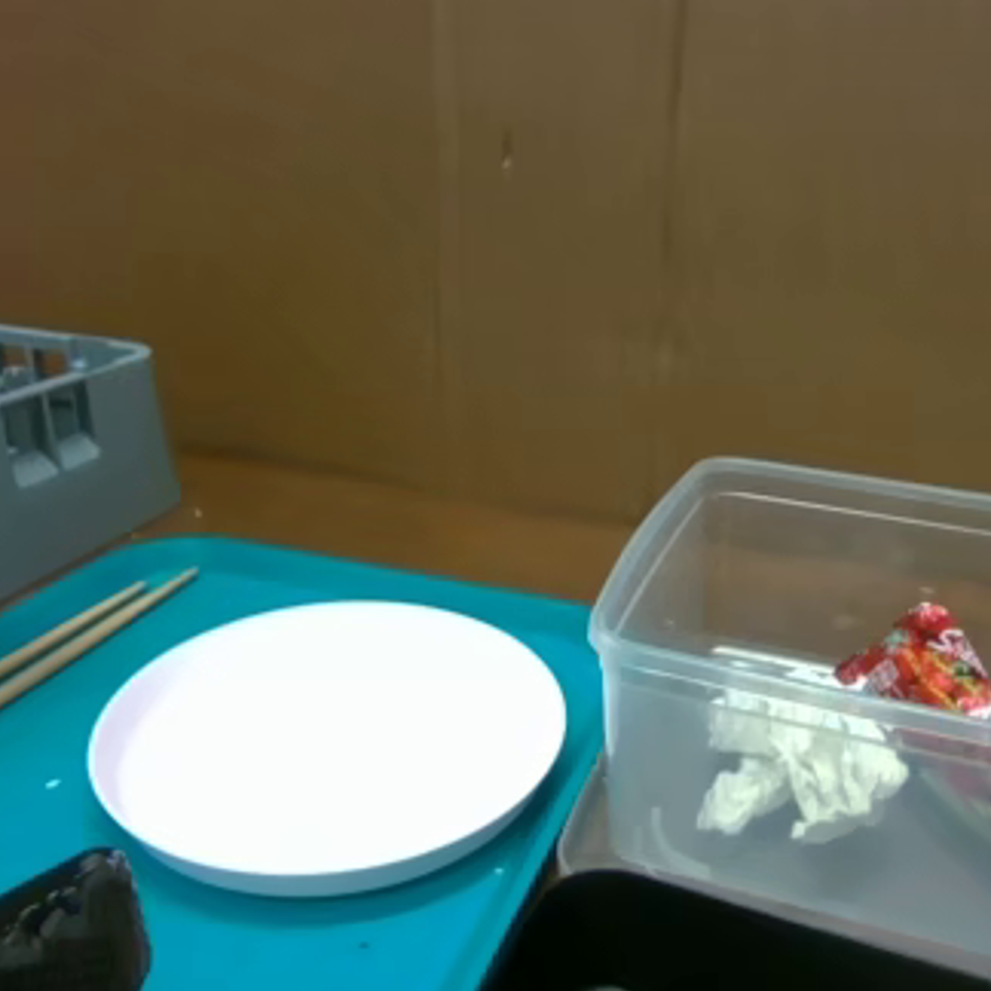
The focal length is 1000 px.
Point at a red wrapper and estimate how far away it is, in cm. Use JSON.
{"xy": [916, 668], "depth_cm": 42.3}
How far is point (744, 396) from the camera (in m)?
0.602
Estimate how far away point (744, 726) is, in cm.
31.1
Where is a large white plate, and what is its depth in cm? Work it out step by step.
Pixel: (331, 741)
Edges: (90, 749), (561, 749)
Apparent size = 561 − 90 = 471 px
Physical size ≈ 18.0 cm
Depth = focal length × physical size / apparent size = 1000 × 18.0 / 471 = 38.2 cm
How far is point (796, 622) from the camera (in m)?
0.477
